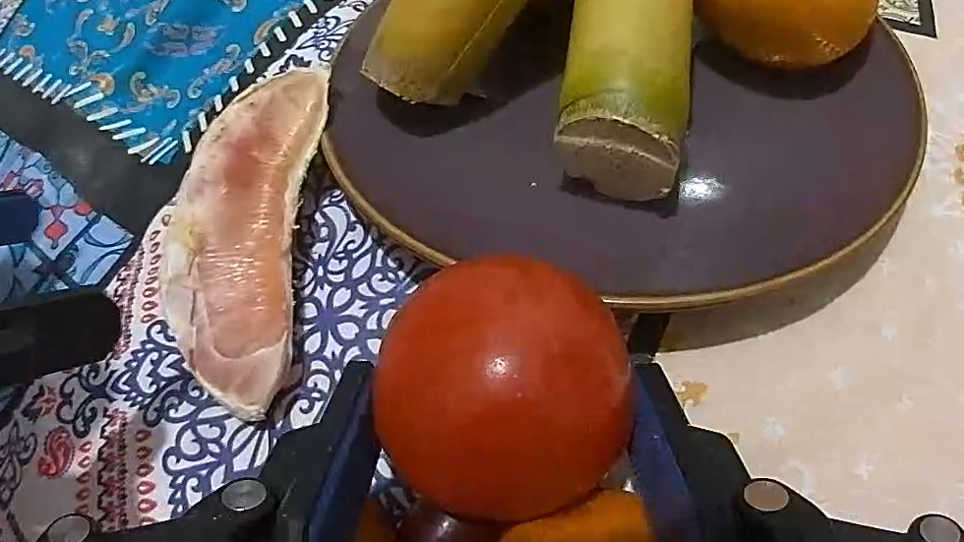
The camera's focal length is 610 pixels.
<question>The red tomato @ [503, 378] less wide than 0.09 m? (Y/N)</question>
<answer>Y</answer>
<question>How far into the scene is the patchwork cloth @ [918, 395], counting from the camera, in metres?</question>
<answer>0.122 m</answer>
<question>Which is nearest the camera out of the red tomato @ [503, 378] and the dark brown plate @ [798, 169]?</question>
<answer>The red tomato</answer>
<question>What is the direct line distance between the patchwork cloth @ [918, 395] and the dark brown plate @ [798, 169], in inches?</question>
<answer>2.8 in</answer>
